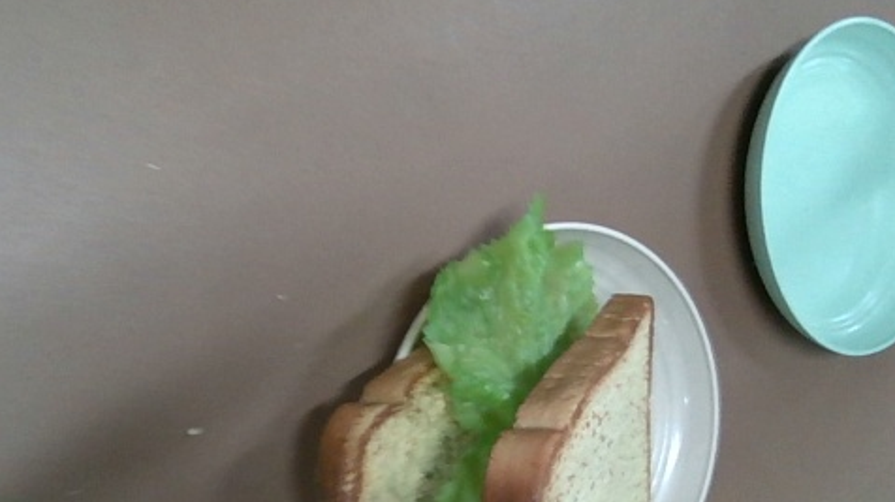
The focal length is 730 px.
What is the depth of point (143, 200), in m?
0.260
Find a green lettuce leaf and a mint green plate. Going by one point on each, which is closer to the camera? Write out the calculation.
Green lettuce leaf: pixel (508, 305), depth ≈ 27.8 cm
Mint green plate: pixel (852, 172), depth ≈ 44.8 cm
Comparison: 27.8 < 44.8
Closer: green lettuce leaf
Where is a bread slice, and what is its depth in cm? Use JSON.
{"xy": [566, 474], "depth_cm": 23.4}
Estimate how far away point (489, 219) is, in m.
0.332
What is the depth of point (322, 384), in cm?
29.9
